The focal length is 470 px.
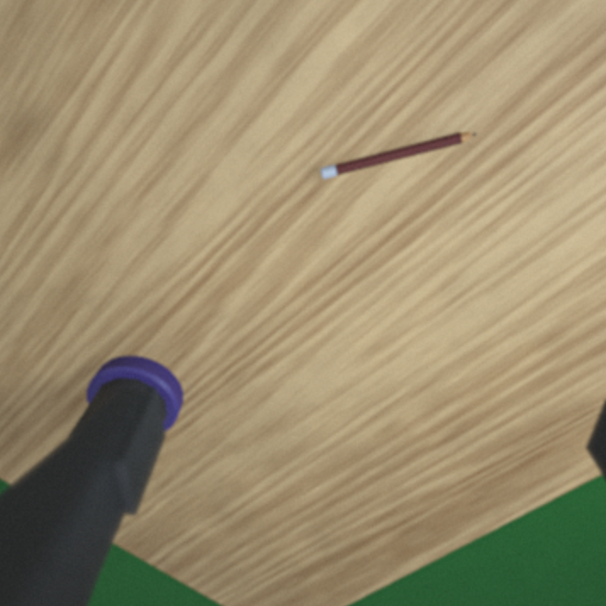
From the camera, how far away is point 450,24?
29.8cm

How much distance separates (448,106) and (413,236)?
0.338ft

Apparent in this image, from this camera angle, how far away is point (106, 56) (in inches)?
12.70

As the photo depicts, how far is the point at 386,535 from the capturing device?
576 millimetres

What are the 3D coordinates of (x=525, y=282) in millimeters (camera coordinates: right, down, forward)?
(189, -20, 394)

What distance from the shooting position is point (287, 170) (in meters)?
0.357

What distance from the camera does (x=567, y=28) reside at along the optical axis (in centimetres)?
29.5

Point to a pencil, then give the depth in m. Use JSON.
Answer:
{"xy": [396, 153], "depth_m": 0.337}

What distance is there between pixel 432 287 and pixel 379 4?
221 millimetres

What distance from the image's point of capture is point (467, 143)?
338mm

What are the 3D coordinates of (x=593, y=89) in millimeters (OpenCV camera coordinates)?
(203, -151, 313)

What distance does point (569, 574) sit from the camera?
1.696 m

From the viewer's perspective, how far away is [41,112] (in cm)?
34.6

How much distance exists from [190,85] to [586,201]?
1.022 feet
